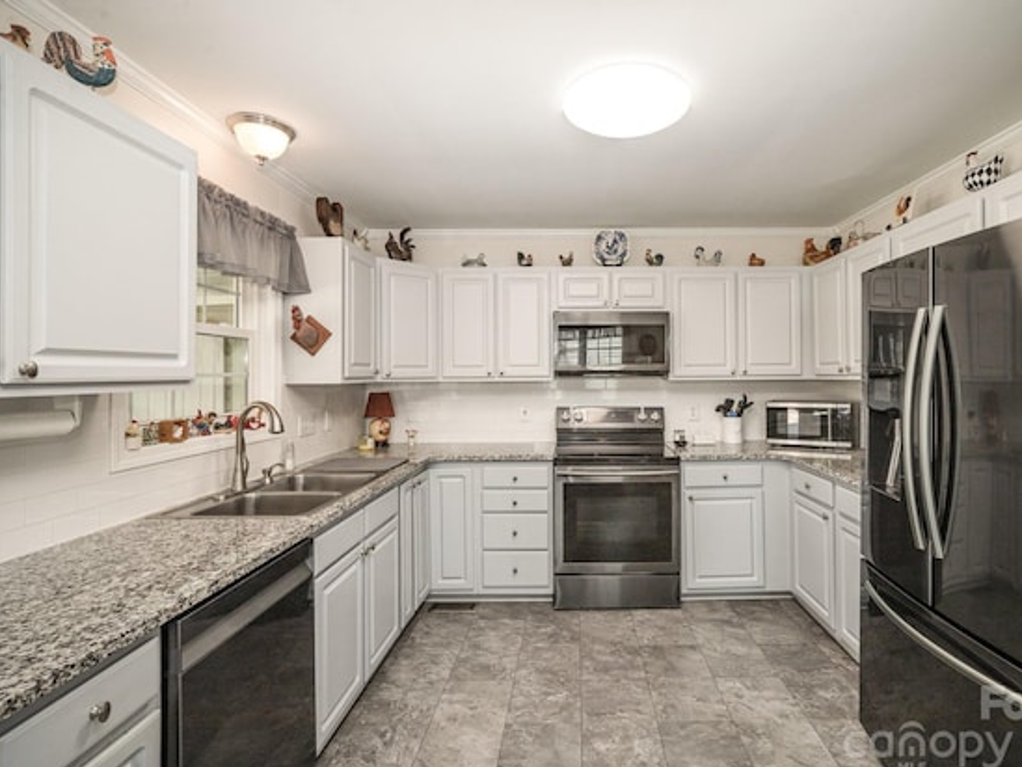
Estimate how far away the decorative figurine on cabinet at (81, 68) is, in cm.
135.8
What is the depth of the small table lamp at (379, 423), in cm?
365.5
